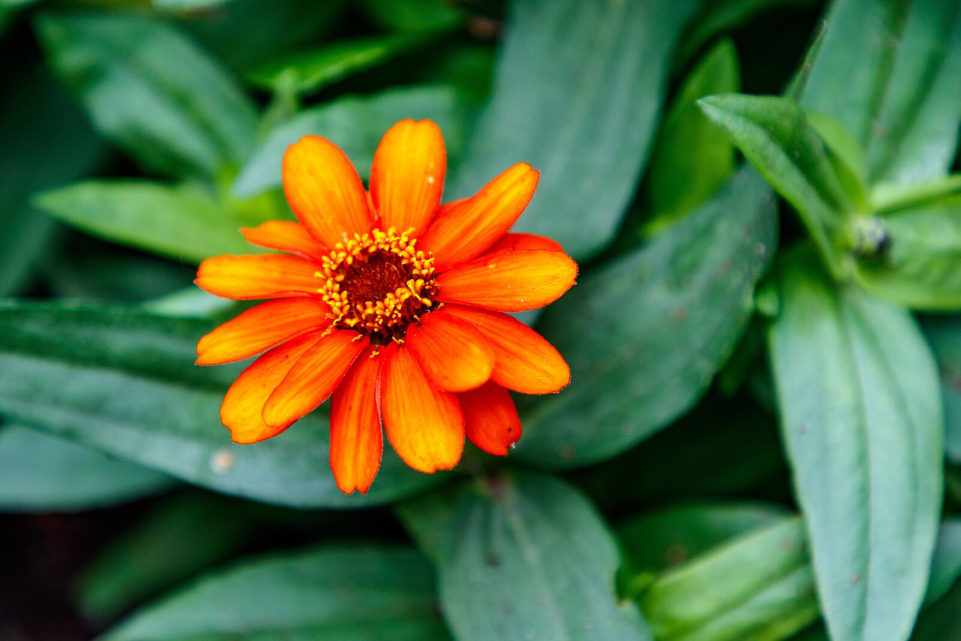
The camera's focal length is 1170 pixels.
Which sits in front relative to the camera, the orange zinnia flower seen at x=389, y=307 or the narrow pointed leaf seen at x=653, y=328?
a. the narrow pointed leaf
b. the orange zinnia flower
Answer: b
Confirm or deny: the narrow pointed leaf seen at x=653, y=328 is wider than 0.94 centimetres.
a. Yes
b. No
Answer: a
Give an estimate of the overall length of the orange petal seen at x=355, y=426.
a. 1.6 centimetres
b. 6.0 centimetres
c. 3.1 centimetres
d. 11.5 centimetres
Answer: a
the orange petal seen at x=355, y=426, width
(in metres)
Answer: 0.005 metres
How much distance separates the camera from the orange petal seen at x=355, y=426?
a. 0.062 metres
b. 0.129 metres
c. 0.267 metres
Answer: b
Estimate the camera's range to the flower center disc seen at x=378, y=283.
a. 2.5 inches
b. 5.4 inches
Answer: b
